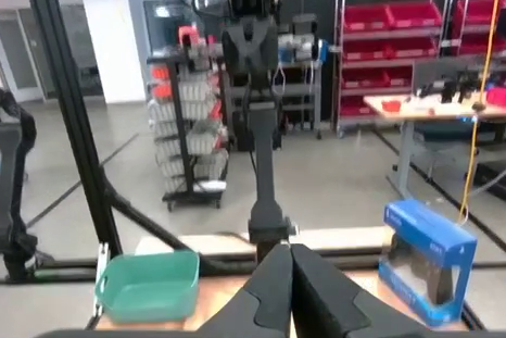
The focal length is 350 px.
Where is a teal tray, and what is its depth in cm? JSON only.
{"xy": [146, 285], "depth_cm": 77.8}
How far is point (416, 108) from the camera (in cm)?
229.1
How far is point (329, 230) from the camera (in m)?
0.926
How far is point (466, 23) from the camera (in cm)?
358.8
